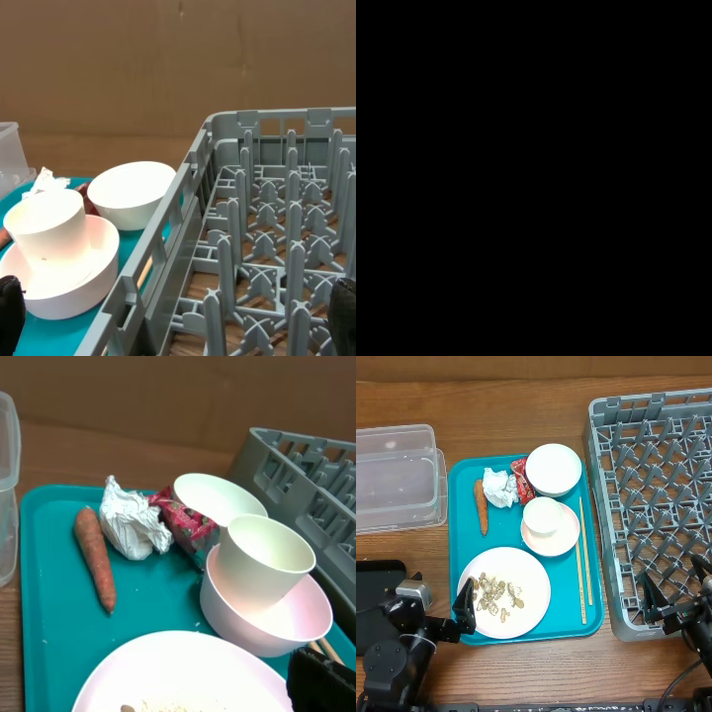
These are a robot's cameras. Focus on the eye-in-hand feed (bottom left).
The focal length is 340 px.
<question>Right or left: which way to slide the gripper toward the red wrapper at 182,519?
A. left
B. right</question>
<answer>B</answer>
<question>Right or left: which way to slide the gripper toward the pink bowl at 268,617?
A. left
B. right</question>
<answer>B</answer>
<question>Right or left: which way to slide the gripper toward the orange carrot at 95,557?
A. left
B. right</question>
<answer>A</answer>
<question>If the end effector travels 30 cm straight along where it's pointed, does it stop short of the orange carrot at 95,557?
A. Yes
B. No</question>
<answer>B</answer>
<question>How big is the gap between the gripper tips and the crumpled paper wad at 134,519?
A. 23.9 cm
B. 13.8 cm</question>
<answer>A</answer>
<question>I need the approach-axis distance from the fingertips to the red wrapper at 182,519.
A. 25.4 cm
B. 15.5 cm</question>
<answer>A</answer>
